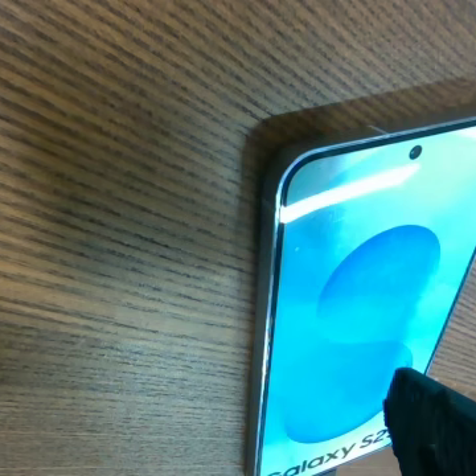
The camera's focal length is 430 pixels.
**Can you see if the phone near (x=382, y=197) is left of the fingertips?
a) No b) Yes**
a

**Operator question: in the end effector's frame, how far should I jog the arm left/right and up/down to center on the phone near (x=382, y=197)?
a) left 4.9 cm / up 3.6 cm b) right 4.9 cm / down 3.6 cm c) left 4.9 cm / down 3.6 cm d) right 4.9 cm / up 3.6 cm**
d

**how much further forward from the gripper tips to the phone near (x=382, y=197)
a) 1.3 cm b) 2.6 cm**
b

